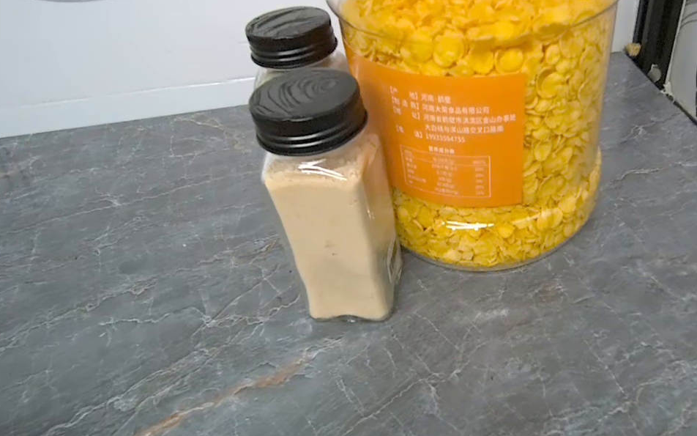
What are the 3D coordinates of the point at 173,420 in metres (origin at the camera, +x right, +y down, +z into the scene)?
(-0.072, 0.082, 0.235)

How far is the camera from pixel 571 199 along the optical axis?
0.229 meters

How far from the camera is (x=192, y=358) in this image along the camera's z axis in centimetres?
25.9

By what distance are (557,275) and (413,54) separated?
0.421 ft

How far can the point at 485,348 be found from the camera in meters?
0.220

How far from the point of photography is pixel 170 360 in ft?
0.859

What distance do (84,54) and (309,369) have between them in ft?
1.227

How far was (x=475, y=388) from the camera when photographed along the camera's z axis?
0.676ft

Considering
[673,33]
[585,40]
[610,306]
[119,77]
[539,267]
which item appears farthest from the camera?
[119,77]

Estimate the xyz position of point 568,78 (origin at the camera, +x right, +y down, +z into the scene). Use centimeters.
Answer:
(9.1, -5.4, 19.0)

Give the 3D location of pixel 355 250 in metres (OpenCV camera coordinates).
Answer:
(0.005, 0.013, 0.219)

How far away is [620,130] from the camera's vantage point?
1.051 feet

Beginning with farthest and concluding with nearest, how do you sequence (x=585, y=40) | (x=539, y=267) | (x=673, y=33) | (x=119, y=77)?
(x=119, y=77), (x=673, y=33), (x=539, y=267), (x=585, y=40)

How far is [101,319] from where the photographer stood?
0.295 metres

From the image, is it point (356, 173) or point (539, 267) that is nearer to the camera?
point (356, 173)

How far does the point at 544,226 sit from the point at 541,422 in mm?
87

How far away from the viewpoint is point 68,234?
0.360 metres

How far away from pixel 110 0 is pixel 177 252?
0.808ft

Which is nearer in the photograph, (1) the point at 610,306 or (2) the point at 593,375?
(2) the point at 593,375

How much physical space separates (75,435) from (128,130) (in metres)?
0.268

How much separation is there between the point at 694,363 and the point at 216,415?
0.211 meters

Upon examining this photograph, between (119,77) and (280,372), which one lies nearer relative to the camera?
(280,372)

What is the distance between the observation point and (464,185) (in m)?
0.219
